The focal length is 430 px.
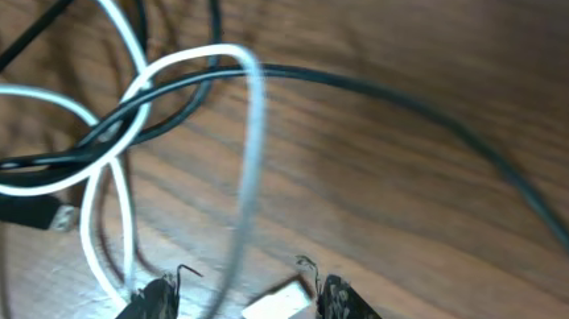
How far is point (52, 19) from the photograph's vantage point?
0.189 m

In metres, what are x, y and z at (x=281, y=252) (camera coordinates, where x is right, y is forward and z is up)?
(-0.002, 0.181, -0.039)

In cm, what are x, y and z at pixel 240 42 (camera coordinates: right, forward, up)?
(-1.9, 18.6, 5.1)

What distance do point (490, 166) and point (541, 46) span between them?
0.052 m

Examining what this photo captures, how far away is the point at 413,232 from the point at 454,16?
9.0 centimetres

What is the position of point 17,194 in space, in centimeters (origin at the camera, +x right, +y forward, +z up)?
(-9.8, 14.7, -1.3)

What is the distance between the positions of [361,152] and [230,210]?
60 mm

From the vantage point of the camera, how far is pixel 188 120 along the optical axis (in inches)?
7.29

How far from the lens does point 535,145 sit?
180mm

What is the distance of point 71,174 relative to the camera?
157 mm

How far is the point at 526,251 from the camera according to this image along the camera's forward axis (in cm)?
17.8

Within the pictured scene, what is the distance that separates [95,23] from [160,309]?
6.04 inches

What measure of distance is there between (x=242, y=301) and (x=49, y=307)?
90 mm

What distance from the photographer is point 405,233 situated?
18.0 centimetres

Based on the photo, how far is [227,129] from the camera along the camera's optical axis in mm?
184

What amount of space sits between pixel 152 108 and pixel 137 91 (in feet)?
0.052

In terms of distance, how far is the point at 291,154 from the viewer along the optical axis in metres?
0.183

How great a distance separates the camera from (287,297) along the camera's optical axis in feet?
0.588
